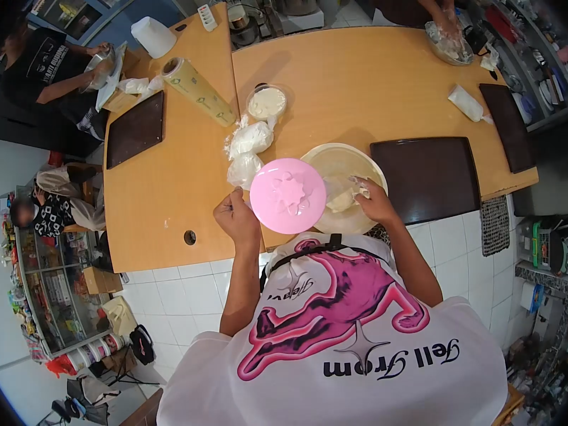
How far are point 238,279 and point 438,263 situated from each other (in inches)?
55.04

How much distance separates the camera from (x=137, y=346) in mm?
1418

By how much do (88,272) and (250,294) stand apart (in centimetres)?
184.0

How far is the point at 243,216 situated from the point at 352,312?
0.686 ft

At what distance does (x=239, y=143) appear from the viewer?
1.886ft

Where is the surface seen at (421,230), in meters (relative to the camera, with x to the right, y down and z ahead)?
(0.888, 0.113, 1.208)

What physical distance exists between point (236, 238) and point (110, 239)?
0.774m

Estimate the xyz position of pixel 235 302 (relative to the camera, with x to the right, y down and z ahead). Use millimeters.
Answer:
(-88, 162, 366)

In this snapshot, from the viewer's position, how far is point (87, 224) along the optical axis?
1.083m

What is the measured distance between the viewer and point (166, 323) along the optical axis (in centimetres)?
150.0

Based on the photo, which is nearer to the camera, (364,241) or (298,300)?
(298,300)

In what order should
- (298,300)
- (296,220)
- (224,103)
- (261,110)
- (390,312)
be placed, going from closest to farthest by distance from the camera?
1. (390,312)
2. (298,300)
3. (296,220)
4. (224,103)
5. (261,110)

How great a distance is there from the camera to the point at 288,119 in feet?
2.001

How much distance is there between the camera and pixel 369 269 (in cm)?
29.6

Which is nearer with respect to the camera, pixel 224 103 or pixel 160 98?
pixel 224 103

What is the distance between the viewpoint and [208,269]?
1.406 m

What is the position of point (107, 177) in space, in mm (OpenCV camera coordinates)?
(-797, -161, 732)

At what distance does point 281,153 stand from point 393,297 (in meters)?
0.481

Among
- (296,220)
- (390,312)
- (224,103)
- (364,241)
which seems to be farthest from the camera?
(224,103)

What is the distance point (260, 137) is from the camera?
56.0 centimetres

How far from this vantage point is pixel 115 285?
1.472 metres

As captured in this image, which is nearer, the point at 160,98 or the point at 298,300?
the point at 298,300

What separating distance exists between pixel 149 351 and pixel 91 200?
1.454m
